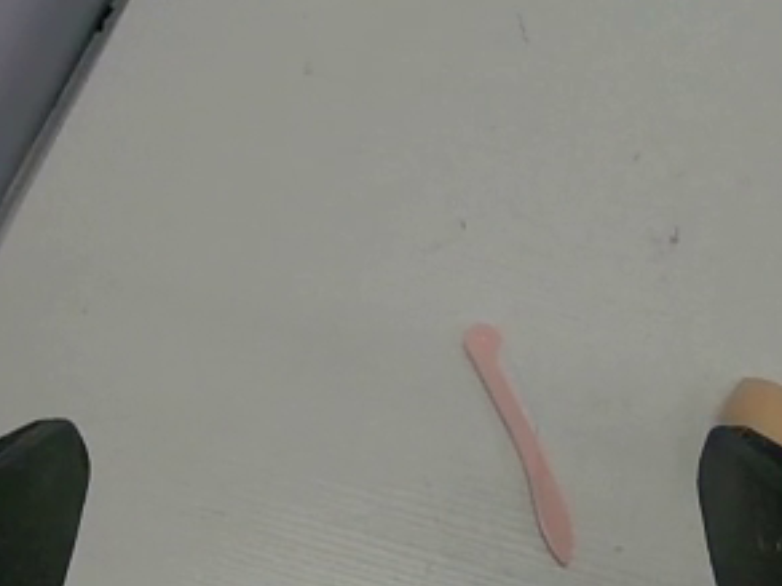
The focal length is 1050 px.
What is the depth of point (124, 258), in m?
0.460
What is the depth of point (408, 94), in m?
0.498
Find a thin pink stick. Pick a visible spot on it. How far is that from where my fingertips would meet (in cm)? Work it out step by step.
Where the fingertips would meet: at (392, 444), depth ≈ 14.9 cm
Thin pink stick: at (480, 341), depth ≈ 44.4 cm
Ahead = object depth - fingertip depth = 44.4 - 14.9 = 29.5 cm
Right of the fingertips ≈ 2.6 cm
Down from the fingertips ≈ -1.0 cm
Distance = √(ahead² + right² + down²) = √(29.5² + 2.6² + (-1.0)²) = 29.6 cm
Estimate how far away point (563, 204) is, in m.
0.474
